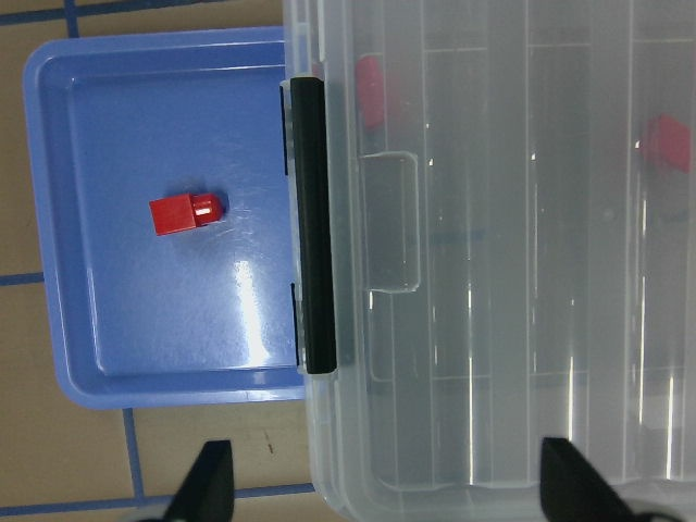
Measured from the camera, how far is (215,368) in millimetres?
493

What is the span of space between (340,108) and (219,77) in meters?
0.212

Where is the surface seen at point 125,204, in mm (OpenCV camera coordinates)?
(-215, -53, 477)

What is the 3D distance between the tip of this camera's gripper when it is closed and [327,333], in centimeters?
15.4

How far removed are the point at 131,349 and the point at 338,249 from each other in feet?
0.957

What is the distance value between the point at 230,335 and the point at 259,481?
6.01 inches

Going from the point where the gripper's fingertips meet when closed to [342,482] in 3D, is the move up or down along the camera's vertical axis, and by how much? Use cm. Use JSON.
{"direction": "down", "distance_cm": 8.6}

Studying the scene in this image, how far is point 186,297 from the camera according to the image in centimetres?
48.6

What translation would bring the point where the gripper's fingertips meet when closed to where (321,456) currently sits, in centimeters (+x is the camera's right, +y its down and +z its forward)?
(-3.2, 6.8, 16.3)

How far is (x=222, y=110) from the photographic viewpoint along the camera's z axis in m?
0.467

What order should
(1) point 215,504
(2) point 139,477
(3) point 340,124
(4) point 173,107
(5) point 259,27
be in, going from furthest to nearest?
1. (2) point 139,477
2. (4) point 173,107
3. (5) point 259,27
4. (3) point 340,124
5. (1) point 215,504

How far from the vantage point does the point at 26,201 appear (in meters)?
0.478

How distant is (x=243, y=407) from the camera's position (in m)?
0.498

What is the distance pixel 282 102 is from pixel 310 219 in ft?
0.243

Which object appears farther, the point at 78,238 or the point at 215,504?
the point at 78,238

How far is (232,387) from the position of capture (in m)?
0.475

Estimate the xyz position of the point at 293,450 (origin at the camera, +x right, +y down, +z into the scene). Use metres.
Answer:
(-0.060, 0.190, 0.503)

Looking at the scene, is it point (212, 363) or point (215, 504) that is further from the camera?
point (212, 363)

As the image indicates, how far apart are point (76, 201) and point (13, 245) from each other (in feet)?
0.255

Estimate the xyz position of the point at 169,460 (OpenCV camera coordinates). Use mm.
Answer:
(-184, 201, 505)

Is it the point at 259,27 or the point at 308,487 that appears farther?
the point at 308,487

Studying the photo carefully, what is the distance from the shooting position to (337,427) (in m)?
0.325

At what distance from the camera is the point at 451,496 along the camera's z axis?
0.334 metres

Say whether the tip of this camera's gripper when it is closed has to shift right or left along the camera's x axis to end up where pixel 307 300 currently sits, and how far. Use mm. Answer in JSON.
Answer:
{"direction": "left", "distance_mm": 40}

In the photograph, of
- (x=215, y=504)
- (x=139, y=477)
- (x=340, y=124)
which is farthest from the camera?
(x=139, y=477)

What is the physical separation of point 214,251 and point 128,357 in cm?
13.5

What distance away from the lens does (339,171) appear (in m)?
0.306
